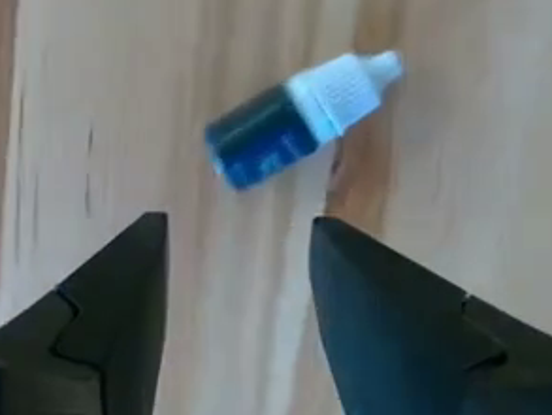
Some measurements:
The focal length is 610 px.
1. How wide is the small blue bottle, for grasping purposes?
1.7 cm
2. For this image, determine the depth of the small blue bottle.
14.1 cm
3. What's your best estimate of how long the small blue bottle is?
5.2 cm
